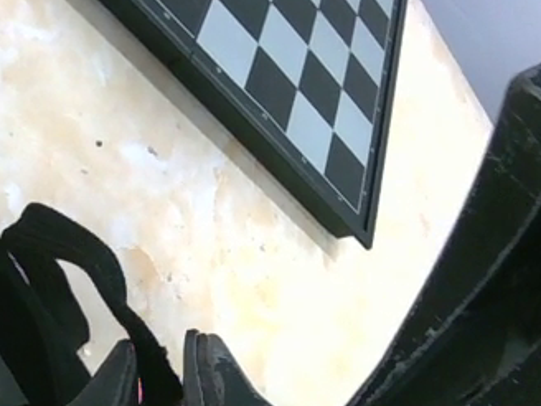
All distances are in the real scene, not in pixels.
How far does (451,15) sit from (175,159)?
0.453 meters

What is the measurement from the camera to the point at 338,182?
0.418 m

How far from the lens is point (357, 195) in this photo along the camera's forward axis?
43.0 cm

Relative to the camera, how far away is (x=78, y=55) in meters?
0.312

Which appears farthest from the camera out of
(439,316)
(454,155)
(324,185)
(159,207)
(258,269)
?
(454,155)

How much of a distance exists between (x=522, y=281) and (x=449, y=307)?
0.018 meters

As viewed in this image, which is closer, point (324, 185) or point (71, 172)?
point (71, 172)

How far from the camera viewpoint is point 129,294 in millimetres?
296

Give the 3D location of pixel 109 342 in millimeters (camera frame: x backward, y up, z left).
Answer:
(-279, -56, 65)

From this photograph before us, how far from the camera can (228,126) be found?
378 millimetres

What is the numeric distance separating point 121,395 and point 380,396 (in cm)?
9.4

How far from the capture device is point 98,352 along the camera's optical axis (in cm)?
27.2

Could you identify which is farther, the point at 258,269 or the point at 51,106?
the point at 258,269

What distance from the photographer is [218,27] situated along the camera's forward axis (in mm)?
365

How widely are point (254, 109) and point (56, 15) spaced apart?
110mm

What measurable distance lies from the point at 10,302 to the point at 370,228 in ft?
0.886

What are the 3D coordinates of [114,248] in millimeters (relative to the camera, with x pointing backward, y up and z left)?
(-297, -19, 67)

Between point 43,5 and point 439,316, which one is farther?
point 43,5

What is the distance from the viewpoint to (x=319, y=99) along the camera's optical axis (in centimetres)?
42.6

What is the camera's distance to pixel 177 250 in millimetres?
327

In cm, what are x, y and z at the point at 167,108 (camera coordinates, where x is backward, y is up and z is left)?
(-34.9, 4.6, 5.1)

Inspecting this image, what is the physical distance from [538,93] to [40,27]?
215mm

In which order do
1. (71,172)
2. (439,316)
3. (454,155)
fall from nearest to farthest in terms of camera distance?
1. (439,316)
2. (71,172)
3. (454,155)
